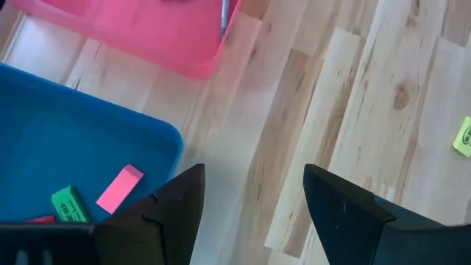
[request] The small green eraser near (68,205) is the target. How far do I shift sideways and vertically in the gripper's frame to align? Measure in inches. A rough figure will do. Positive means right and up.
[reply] [-7, -4]
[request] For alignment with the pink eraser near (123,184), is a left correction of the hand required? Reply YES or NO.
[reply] YES.
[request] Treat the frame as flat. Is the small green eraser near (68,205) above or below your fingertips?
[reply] Below.
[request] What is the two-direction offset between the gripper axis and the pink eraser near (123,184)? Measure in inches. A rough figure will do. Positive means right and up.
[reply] [-5, -3]
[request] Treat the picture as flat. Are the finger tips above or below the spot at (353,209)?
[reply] Above.
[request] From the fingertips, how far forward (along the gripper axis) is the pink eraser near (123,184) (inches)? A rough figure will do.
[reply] 5
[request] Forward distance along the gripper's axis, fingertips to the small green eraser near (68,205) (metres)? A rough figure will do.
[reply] 0.10
